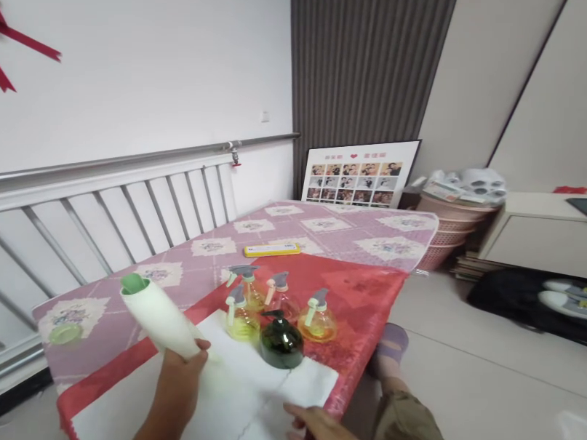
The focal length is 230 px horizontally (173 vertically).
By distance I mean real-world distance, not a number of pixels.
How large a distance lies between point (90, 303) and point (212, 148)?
3.172 ft

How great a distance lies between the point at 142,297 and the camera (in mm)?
317

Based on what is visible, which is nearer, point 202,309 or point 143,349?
point 143,349

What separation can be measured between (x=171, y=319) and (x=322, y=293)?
30.3 cm

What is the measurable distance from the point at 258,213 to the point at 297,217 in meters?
0.24

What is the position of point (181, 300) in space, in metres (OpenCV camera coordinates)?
(-0.330, 0.327, 0.615)

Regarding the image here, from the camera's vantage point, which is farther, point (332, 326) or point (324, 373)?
point (332, 326)

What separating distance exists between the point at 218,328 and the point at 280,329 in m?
0.20

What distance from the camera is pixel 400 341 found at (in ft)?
2.99

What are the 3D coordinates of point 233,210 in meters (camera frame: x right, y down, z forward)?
(-0.341, -0.074, 1.288)

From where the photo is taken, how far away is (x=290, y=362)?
0.45 metres

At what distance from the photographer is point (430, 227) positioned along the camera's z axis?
115.8cm

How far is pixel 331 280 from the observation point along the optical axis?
74.2cm

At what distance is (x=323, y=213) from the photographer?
133.6cm

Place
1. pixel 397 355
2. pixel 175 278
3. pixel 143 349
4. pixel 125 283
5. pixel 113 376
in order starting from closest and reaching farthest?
1. pixel 125 283
2. pixel 113 376
3. pixel 143 349
4. pixel 175 278
5. pixel 397 355

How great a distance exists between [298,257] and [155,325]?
0.63 meters

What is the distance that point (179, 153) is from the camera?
867mm

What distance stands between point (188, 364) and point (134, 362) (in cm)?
27.6

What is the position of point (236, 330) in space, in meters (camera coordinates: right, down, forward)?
(-0.131, 0.352, 0.519)

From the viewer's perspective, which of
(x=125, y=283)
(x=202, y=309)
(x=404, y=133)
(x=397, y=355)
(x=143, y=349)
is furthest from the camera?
(x=404, y=133)

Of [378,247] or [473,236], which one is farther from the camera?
[473,236]

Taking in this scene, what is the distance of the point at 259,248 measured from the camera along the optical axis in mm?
904

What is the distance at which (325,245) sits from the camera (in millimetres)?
969
